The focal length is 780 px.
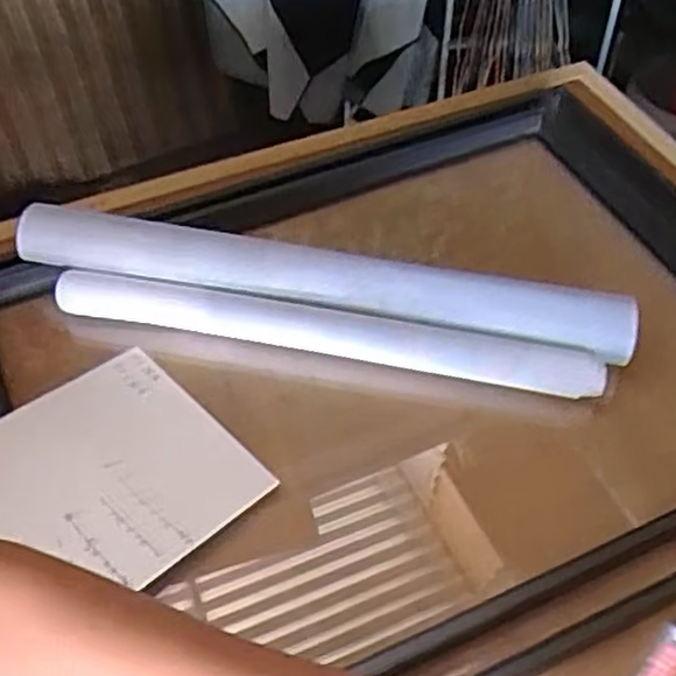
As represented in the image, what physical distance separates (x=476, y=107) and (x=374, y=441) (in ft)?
5.365

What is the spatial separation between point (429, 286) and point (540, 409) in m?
0.155

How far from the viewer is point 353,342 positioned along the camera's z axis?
732 mm

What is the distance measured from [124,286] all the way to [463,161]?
41.8 cm

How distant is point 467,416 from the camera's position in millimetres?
2481

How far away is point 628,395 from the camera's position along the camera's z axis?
215.7 centimetres

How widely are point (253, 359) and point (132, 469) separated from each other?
0.171 m

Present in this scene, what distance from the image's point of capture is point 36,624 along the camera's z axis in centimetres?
32.4

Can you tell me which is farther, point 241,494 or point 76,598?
point 241,494

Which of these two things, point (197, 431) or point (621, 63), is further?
point (621, 63)

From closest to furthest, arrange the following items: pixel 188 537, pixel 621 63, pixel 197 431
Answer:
1. pixel 188 537
2. pixel 197 431
3. pixel 621 63

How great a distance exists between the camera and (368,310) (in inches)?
28.83

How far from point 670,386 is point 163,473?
178.7cm

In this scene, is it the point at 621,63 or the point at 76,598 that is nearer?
the point at 76,598

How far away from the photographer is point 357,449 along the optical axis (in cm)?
252.9

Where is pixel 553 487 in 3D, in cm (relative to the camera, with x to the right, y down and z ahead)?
(69.6, 49.2, 252.9)

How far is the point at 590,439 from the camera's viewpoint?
2362 millimetres

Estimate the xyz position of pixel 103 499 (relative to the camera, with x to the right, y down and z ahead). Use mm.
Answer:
(-190, 132, 627)

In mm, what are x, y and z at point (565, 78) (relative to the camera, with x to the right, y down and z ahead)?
(298, -337, 1042)

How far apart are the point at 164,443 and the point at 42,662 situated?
1.161 feet

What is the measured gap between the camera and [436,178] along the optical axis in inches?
36.17

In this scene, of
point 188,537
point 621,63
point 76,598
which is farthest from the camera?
point 621,63

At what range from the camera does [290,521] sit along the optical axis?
2628 millimetres
